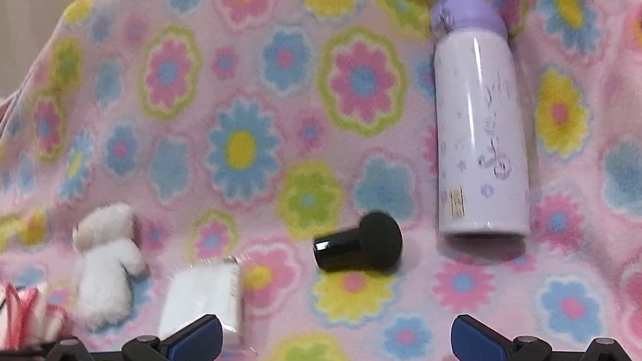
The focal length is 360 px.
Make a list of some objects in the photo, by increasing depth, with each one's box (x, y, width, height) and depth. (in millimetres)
white tissue packet: [157, 259, 85, 91]; 195 mm
black makeup brush: [314, 212, 89, 59]; 220 mm
white plush toy: [73, 203, 73, 127]; 239 mm

